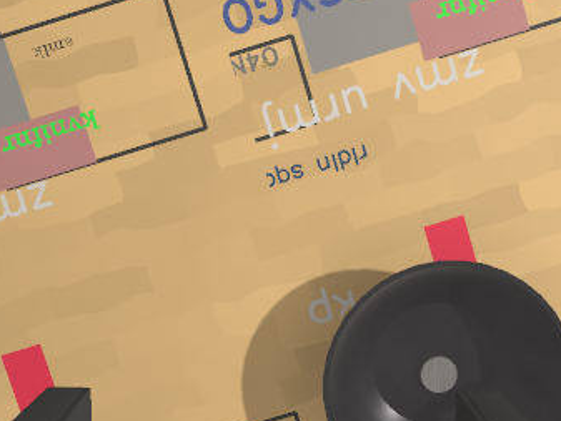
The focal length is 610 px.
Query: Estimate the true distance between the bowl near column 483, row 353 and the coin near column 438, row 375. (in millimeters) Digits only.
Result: 29
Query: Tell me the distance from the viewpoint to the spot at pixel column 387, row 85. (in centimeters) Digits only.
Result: 33.9
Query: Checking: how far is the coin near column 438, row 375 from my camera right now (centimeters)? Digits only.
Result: 35.0
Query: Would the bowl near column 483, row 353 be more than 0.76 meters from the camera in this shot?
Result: No
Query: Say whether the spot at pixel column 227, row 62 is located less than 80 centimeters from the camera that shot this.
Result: Yes
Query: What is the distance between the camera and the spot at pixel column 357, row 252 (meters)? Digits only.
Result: 0.349
